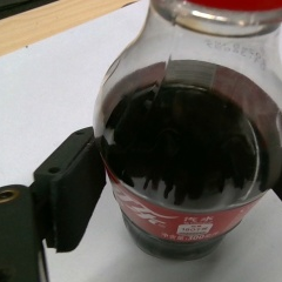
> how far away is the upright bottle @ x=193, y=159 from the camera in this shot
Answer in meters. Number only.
0.067
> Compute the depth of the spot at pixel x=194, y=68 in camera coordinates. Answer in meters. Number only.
0.062
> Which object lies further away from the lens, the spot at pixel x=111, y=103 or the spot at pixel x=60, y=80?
spot at pixel x=60, y=80
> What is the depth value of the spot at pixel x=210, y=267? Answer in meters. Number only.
0.144
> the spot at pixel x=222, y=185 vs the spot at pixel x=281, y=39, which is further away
spot at pixel x=281, y=39
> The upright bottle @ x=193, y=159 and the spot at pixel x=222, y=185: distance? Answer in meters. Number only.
0.011
